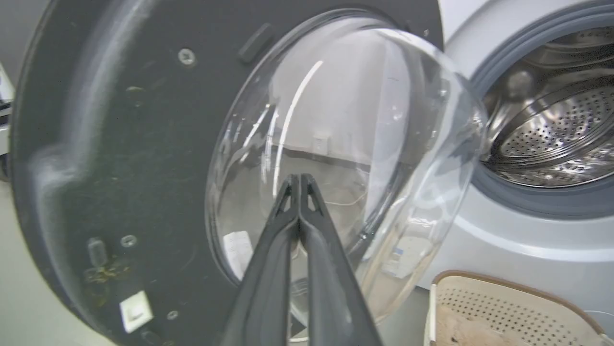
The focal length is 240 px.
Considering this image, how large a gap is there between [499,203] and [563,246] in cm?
13.6

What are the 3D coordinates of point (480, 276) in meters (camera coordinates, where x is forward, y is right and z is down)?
(0.485, 0.374, 0.233)

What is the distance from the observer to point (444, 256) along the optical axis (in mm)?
533

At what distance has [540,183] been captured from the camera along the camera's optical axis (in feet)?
1.323

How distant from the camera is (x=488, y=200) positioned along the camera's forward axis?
1.457 ft

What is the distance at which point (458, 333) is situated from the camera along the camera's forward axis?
43.8 cm

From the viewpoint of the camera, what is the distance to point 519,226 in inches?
17.07

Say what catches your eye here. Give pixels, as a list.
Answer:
- door (120, 144)

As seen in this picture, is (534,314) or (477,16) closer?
(477,16)

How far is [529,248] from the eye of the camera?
1.419ft

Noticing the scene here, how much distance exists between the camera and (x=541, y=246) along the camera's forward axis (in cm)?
42.4

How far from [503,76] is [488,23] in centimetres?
8.3

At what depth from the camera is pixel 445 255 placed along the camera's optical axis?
1.734 ft

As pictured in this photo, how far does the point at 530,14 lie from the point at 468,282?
495mm

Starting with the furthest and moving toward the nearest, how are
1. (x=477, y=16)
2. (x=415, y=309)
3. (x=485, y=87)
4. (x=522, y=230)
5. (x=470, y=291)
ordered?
(x=415, y=309), (x=470, y=291), (x=522, y=230), (x=485, y=87), (x=477, y=16)

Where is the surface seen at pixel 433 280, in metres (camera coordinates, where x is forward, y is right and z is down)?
(0.577, 0.321, 0.283)

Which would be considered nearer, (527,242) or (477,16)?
(477,16)

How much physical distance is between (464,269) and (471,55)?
44.9 cm
